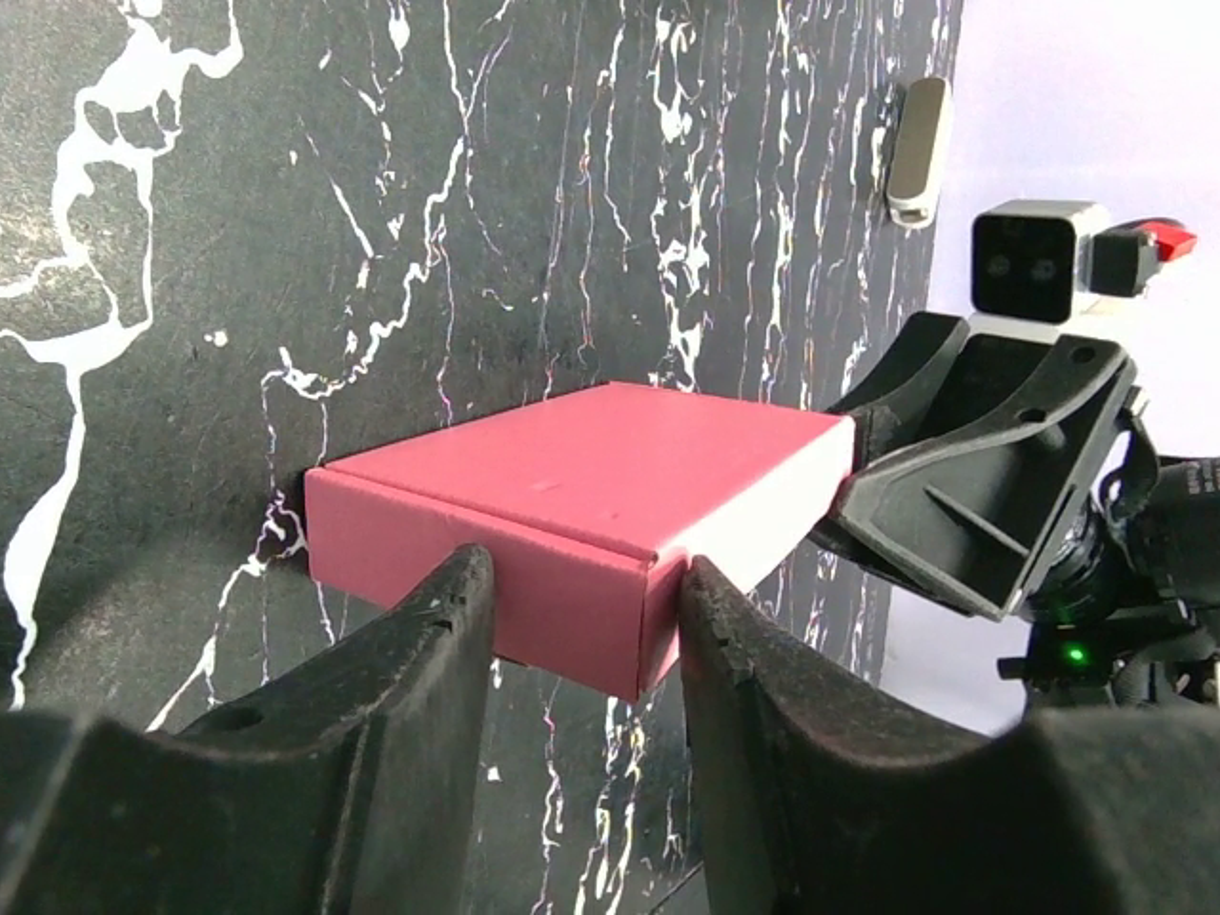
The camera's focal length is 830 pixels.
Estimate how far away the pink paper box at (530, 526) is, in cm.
17.7
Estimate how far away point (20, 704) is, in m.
0.13
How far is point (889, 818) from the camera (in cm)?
4.8
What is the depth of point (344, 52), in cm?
16.8
